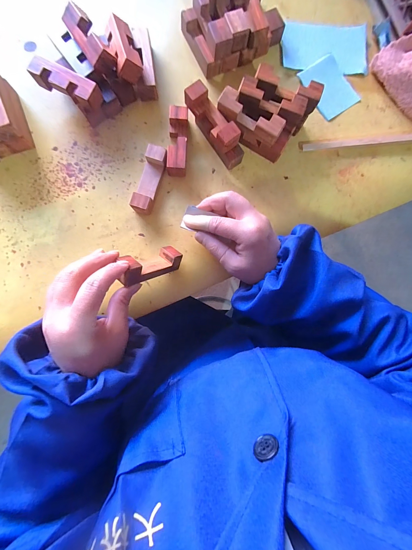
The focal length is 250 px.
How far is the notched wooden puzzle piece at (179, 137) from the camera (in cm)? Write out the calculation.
Edge pixels: (180, 106), (175, 176)
True size: about 8.6 cm
Size in pixels = sqrt((180 - 175)^2 + (176 - 106)^2) = 70 px
Distance = focal length * true size / size in pixels = 250 * 8.6 / 70 = 30.7 cm
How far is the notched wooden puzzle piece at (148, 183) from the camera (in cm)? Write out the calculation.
Edge pixels: (160, 146), (138, 213)
True size: about 8.5 cm
Size in pixels = sqrt((160 - 138)^2 + (213 - 146)^2) = 71 px
Distance = focal length * true size / size in pixels = 250 * 8.5 / 71 = 29.9 cm
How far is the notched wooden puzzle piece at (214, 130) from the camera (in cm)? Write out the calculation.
Edge pixels: (187, 86), (241, 162)
True size: about 10.9 cm
Size in pixels = sqrt((241 - 187)^2 + (162 - 86)^2) = 93 px
Distance = focal length * true size / size in pixels = 250 * 10.9 / 93 = 29.3 cm
